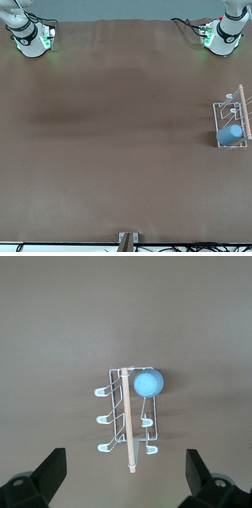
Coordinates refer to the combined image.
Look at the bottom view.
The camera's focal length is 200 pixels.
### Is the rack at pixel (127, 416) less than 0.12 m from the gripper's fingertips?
No

